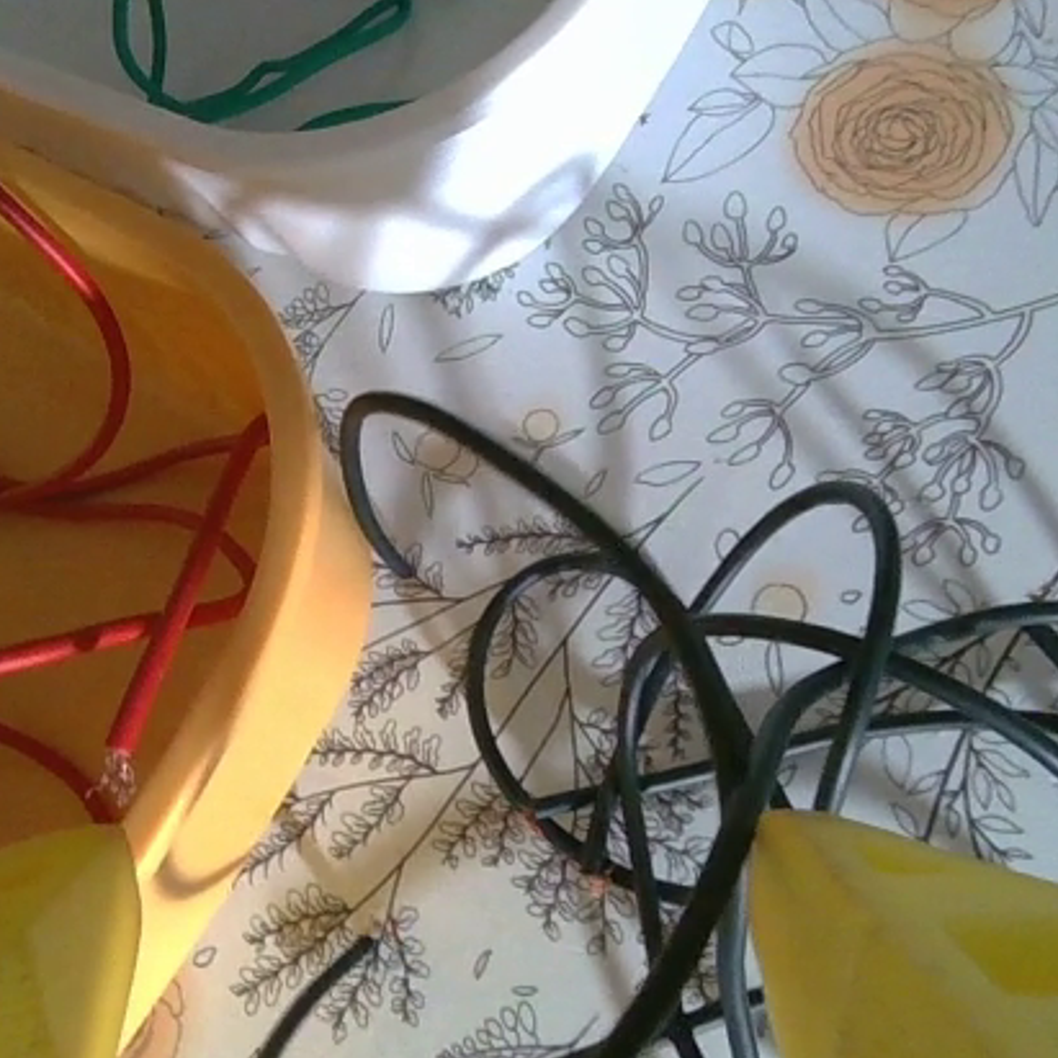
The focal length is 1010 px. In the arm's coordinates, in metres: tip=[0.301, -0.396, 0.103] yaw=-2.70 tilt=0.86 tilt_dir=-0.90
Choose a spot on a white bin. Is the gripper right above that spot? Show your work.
White bin: at (531, 57)
Where the gripper would land: (569, 880)
Offset right in the picture ≈ 0.013 m (measured parallel to the ground, though from here the point appears left of the landing spot)
Offset up in the picture ≈ 0.105 m
Picture right, in the arm's axes = (cos(yaw), sin(yaw)) = (cos(-2.70), sin(-2.70)) = (-0.904, -0.427)
Picture up, in the arm's axes = (-sin(yaw), cos(yaw)) = (0.427, -0.904)
Move = offset right · picture right + offset up · picture up = 0.013 · (-0.904, -0.427) + 0.105 · (0.427, -0.904) = (0.033, -0.100) m
Goal = tip + move = (0.301, -0.396) + (0.033, -0.100) = (0.334, -0.496) m
Length of the move = √(0.033² + (-0.100)²) = 0.105 m
Lined up (within 0.02 m)? 0.105 ≥ 0.02, so no
